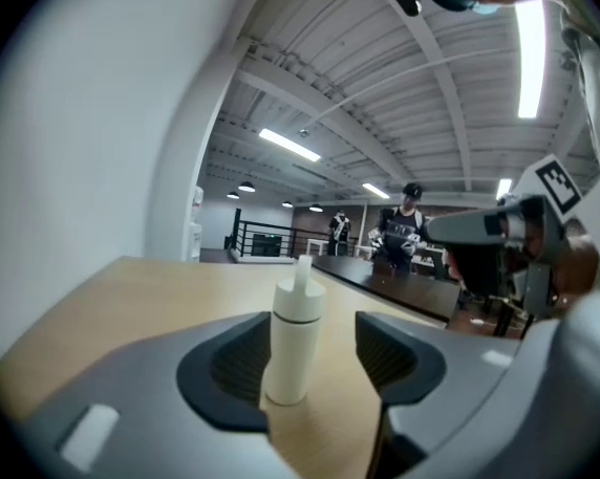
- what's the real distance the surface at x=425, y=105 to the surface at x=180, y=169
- The surface at x=180, y=169 lies at a distance from the surface at x=425, y=105 of about 2.80 metres.
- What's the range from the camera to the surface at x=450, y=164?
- The scene depth at the surface at x=450, y=164 is 2.24 metres.
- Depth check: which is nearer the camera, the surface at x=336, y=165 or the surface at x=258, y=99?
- Of the surface at x=258, y=99 and the surface at x=336, y=165, the one nearer the lens is the surface at x=258, y=99.
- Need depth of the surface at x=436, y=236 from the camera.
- The camera sees the surface at x=436, y=236 at a depth of 0.12 metres.
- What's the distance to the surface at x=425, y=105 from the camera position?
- The estimated depth of the surface at x=425, y=105 from the camera is 1.29 metres.
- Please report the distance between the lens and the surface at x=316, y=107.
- The surface at x=316, y=107 has a depth from the camera of 1.64 metres.
